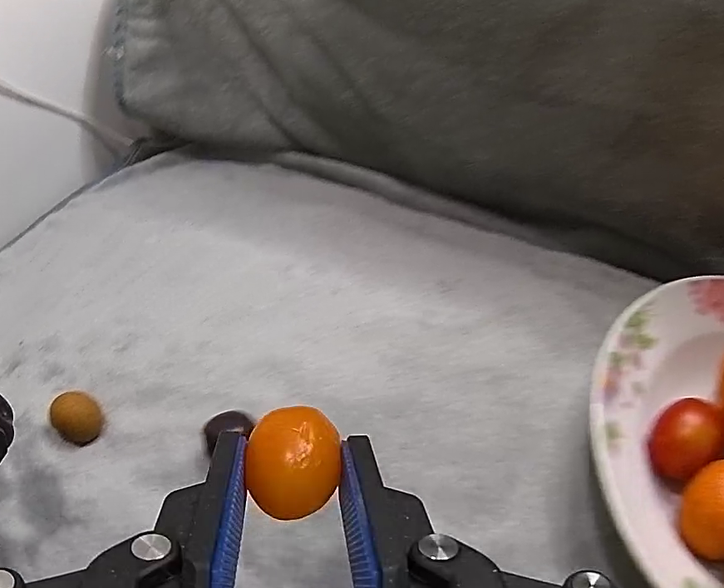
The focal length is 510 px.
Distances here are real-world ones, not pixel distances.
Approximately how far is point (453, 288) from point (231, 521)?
0.675 ft

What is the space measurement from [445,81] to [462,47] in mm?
25

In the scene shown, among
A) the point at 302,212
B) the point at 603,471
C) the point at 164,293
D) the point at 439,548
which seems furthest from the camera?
the point at 302,212

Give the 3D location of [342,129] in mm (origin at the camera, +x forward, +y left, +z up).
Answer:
(346, 11, 115)

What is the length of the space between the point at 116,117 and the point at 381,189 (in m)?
0.285

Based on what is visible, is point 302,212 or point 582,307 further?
point 302,212

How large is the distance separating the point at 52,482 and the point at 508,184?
0.957 ft

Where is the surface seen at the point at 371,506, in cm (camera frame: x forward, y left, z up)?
(9.2, -0.3, -4.0)

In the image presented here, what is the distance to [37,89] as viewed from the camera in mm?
363

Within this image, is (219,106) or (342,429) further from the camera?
(219,106)

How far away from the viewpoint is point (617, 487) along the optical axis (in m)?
0.147

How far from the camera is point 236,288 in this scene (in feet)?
0.957

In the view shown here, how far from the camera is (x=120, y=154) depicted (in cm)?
45.4

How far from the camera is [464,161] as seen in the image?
0.977ft

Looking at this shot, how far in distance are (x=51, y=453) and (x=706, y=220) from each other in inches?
13.83

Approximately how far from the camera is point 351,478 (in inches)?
4.03

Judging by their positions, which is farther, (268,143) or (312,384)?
(268,143)

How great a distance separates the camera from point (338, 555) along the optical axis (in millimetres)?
169

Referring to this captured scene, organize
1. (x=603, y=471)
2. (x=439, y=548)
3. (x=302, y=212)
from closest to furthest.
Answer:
(x=439, y=548), (x=603, y=471), (x=302, y=212)

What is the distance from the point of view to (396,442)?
205 millimetres

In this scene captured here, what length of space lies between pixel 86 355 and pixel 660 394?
0.296m

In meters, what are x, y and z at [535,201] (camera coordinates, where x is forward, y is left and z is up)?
(0.289, -0.104, 0.055)

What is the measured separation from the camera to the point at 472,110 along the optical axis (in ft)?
0.885
